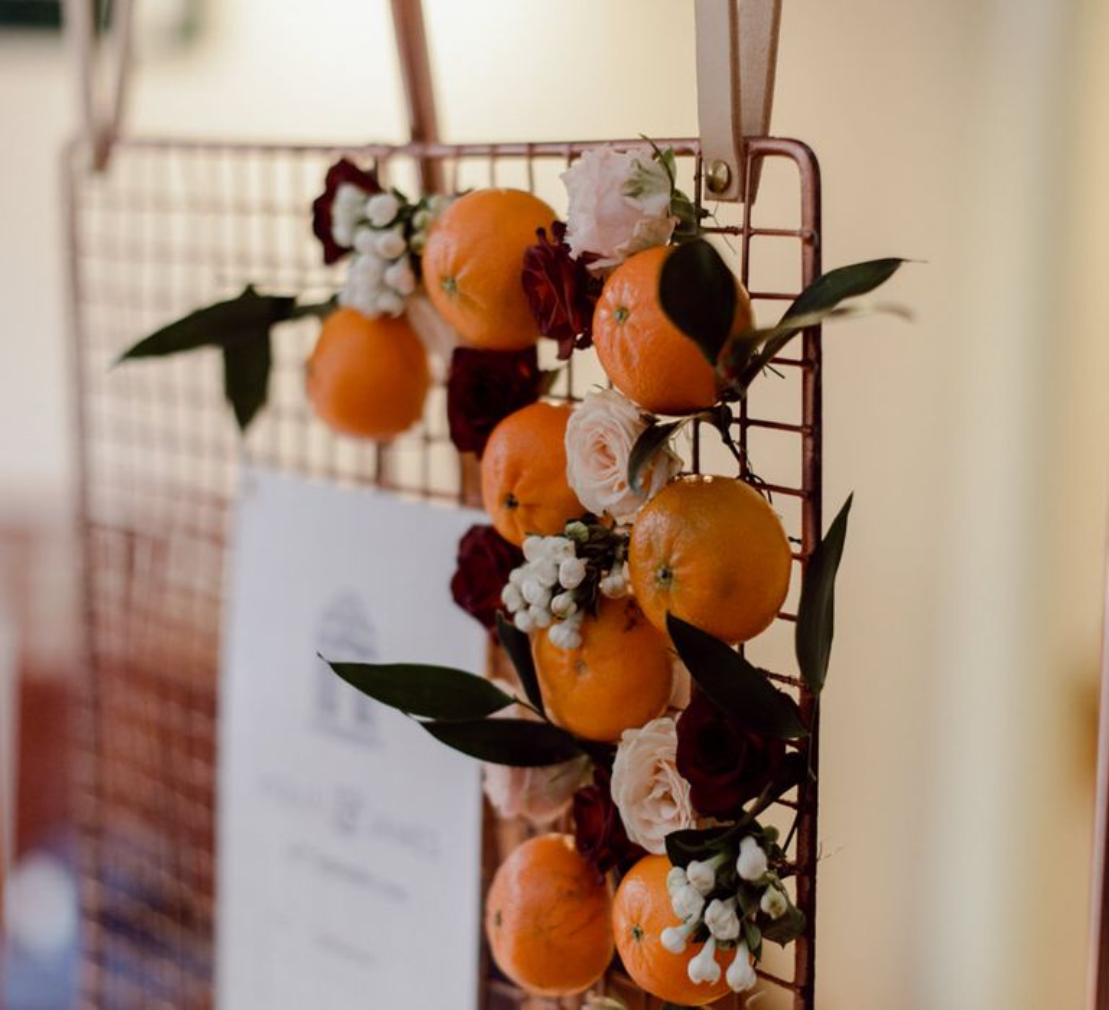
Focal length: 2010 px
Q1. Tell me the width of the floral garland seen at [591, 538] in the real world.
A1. The width of the floral garland seen at [591, 538] is 256 mm.

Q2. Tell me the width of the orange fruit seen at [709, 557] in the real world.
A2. The width of the orange fruit seen at [709, 557] is 60 mm.

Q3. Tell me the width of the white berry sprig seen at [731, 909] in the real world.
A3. The width of the white berry sprig seen at [731, 909] is 50 mm.

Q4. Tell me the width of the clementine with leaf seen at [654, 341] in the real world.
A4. The width of the clementine with leaf seen at [654, 341] is 57 mm.

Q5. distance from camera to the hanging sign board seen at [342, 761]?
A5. The hanging sign board seen at [342, 761] is at a depth of 957 mm.

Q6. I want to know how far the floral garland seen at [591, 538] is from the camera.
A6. The distance between the lens and the floral garland seen at [591, 538] is 750 mm.

